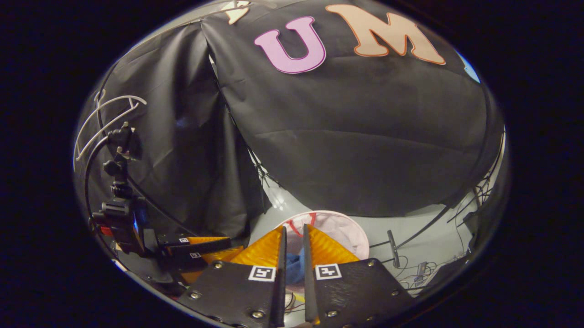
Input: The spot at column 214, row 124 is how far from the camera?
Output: About 65.7 cm.
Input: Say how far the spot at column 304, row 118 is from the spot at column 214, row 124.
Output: About 47.3 cm.
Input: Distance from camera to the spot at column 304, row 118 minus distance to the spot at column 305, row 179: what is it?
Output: About -25.5 cm.
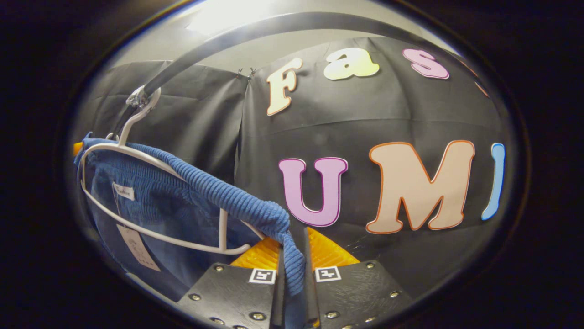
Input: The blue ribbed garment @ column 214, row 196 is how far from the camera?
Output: About 9.8 cm.
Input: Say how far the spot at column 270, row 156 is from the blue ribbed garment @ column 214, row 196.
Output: About 56.6 cm.
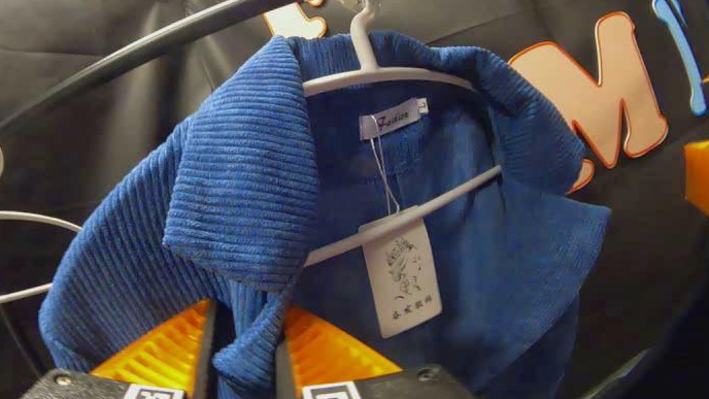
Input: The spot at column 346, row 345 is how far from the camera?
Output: About 10.9 cm.
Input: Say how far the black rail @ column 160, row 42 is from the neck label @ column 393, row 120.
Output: About 14.5 cm.
